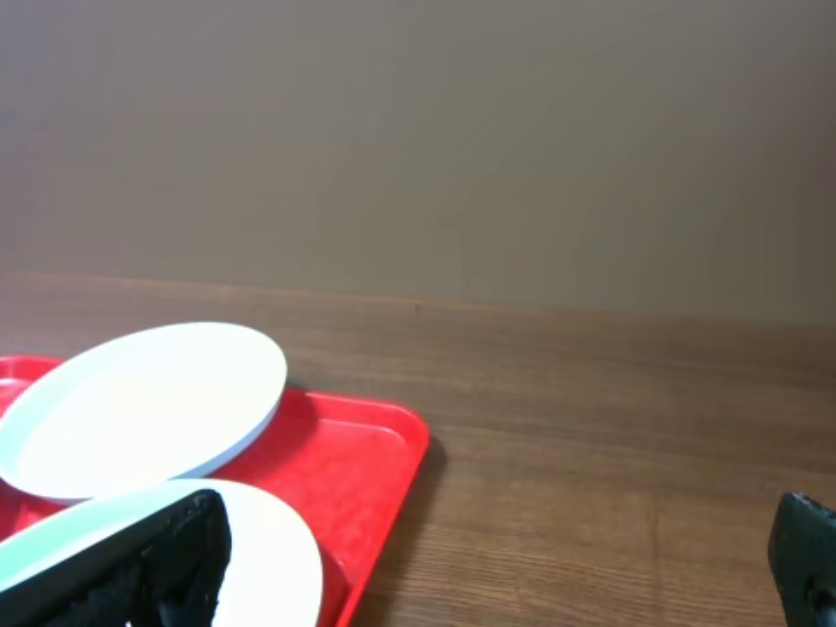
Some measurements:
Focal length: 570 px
Straight-line range from the fingertips to the pale plate seen at (154, 406): 16.4 inches.
The sideways correction needed to align the end effector with the red tray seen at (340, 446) is 4.5 inches left.
Depth-wise, along the approach, the red tray lies in front of the fingers by 9.8 inches.
